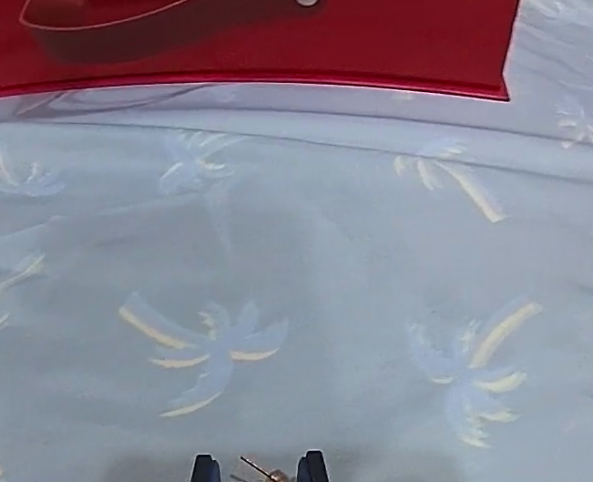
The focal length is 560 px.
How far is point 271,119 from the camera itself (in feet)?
0.806

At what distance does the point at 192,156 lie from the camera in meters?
0.228

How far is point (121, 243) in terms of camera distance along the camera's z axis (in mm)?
193

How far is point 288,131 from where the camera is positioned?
0.779 ft

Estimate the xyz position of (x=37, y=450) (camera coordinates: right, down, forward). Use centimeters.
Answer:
(-7.0, 5.5, 13.4)

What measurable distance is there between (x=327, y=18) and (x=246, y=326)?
0.522 ft

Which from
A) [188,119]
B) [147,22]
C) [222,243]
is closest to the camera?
[222,243]

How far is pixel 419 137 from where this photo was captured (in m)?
0.235

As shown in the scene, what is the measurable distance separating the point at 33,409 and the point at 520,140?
21.9 cm

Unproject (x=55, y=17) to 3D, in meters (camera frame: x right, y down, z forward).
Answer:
(-0.113, -0.113, 0.242)

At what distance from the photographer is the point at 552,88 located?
10.95 inches

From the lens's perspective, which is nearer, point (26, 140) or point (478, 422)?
point (478, 422)

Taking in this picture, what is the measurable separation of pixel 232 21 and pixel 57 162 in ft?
0.331

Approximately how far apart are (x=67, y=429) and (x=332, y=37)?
20.7cm

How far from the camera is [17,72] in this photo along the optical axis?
289 mm

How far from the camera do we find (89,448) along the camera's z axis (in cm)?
13.5

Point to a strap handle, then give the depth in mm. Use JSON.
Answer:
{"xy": [220, 25], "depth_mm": 247}

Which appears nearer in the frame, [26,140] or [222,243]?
[222,243]
